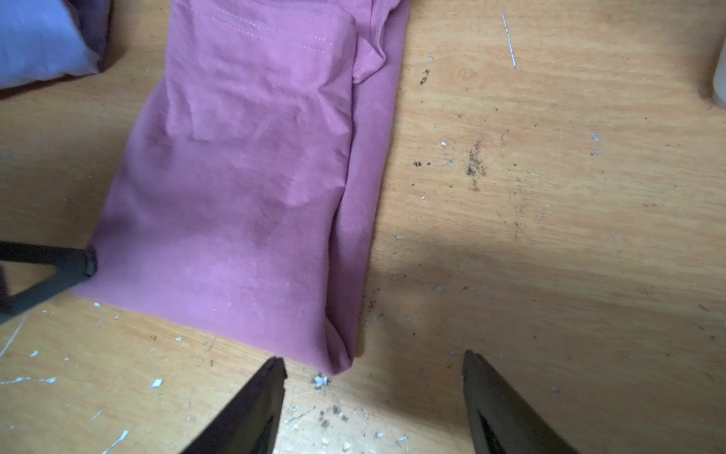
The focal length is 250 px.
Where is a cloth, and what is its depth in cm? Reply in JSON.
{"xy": [230, 241], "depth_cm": 14.0}
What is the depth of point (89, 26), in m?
0.245
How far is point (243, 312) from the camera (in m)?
0.137
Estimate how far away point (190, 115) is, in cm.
17.3
